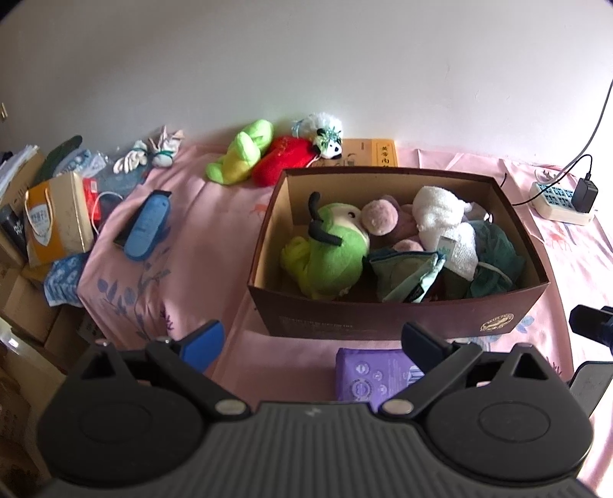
camera-to-green plush at <325, 256> distance (cm): 28.4
camera-to-brown box at <398, 316> distance (cm): 25.7
camera-to-purple soft pack at <373, 373> distance (cm): 24.1
camera-to-point at <492, 310> distance (cm): 24.8
camera-to-point at <461, 54> distance (cm): 44.0
camera-to-point at <270, 73> distance (cm): 54.5
distance from the green plush at <325, 256> to the point at <492, 310> (cm): 18.3
